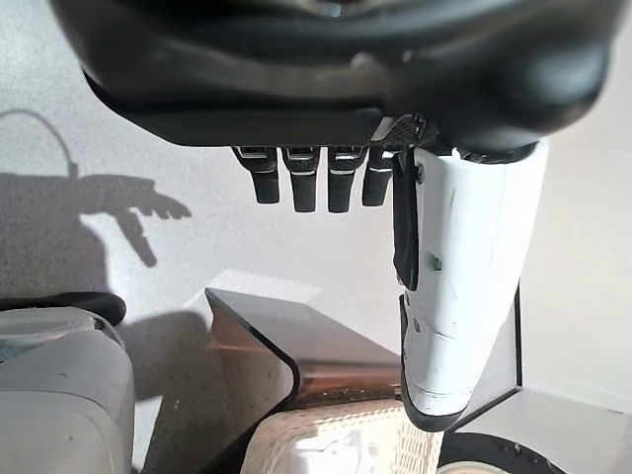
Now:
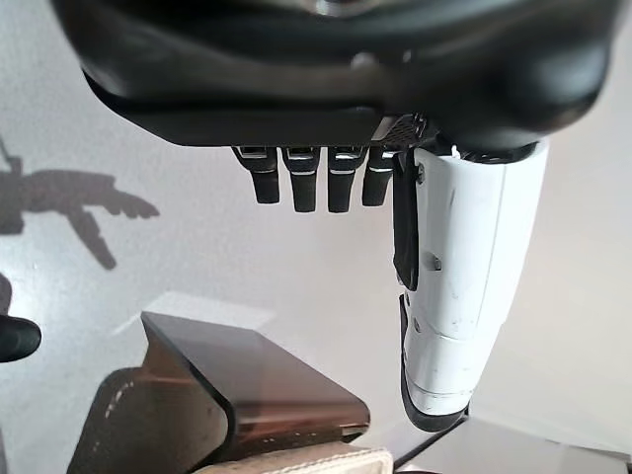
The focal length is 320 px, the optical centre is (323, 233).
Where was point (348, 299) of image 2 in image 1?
[391, 273]
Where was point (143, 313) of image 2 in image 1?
[207, 289]
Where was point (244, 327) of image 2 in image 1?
[294, 300]
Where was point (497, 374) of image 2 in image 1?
[551, 344]
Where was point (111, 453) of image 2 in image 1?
[190, 410]
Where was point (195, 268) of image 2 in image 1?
[247, 247]
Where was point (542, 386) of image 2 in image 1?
[602, 355]
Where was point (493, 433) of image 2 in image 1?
[548, 402]
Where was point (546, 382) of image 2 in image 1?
[606, 351]
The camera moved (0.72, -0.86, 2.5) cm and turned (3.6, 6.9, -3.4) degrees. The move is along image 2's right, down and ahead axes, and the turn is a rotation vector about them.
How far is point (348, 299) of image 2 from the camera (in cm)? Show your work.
Same point in image 1: (391, 273)
Lens distortion: small
With the camera's turn undone = (391, 273) rotated by (-3.6, -6.9, 3.4) degrees = (349, 296)
Shift in y = 296 - 299 = -3 px, too small to triangulate
Estimated depth ≈ 104.0 cm
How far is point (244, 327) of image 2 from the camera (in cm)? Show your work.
Same point in image 1: (294, 300)
Lens distortion: small
With the camera's turn undone = (294, 300) rotated by (-3.6, -6.9, 3.4) degrees = (249, 320)
Shift in y = 320 - 327 = -7 px, too small to triangulate
Estimated depth ≈ 76.6 cm
